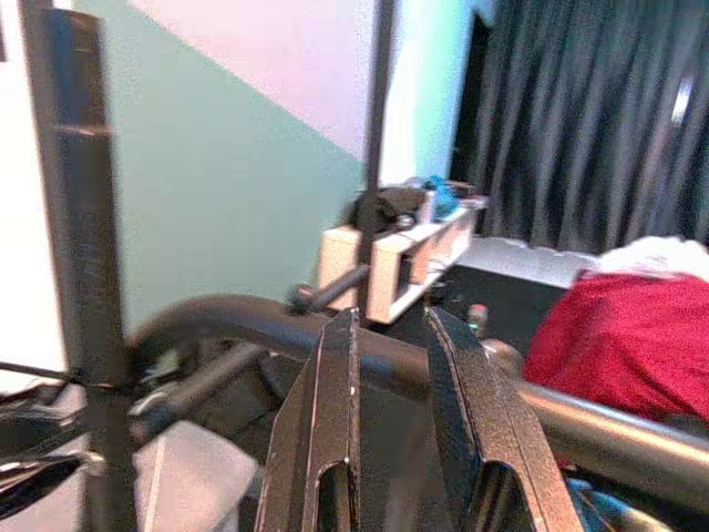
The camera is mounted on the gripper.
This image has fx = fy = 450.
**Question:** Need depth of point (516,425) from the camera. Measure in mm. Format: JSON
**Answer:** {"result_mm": 72}

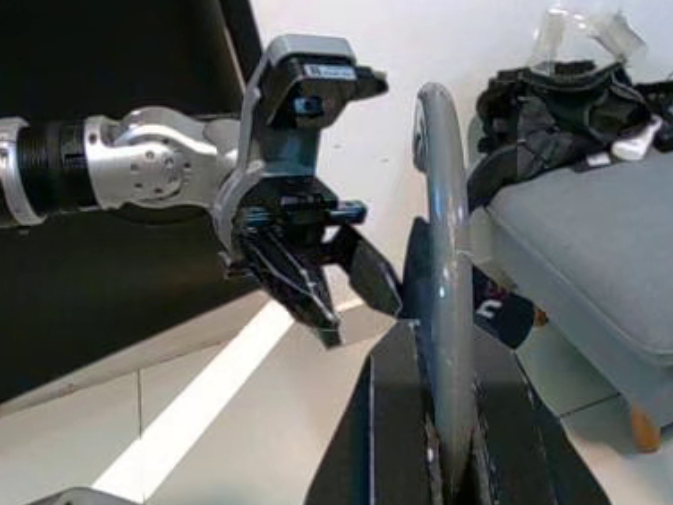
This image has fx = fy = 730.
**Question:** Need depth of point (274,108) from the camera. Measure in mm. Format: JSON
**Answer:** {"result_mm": 372}

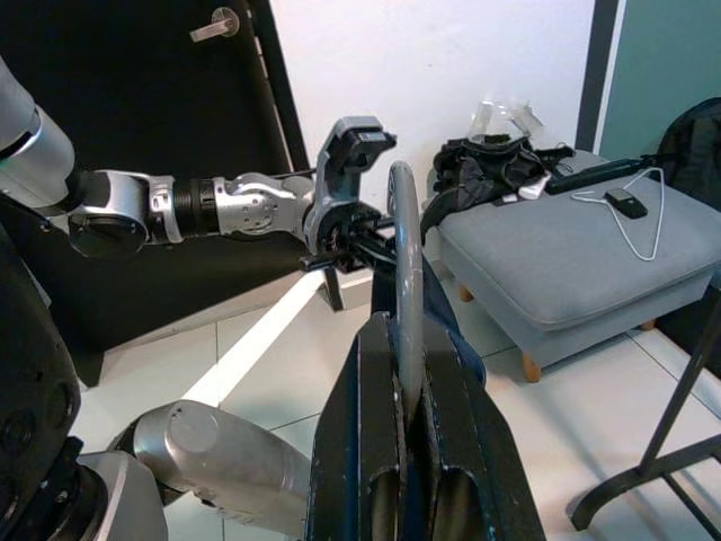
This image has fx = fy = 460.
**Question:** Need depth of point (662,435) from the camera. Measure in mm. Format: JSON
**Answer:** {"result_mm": 753}

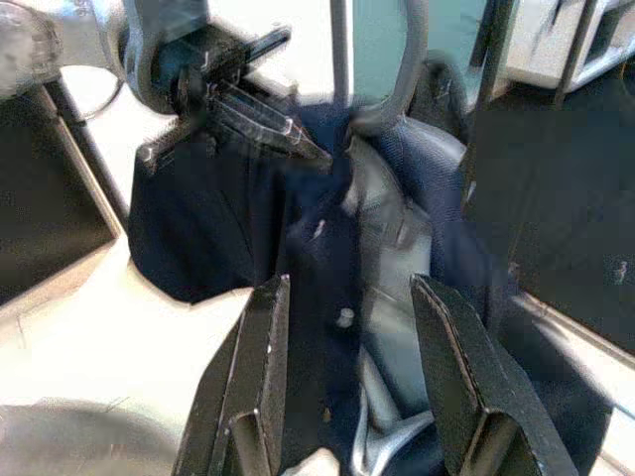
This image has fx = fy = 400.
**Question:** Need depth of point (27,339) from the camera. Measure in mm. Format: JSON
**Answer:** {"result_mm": 1035}

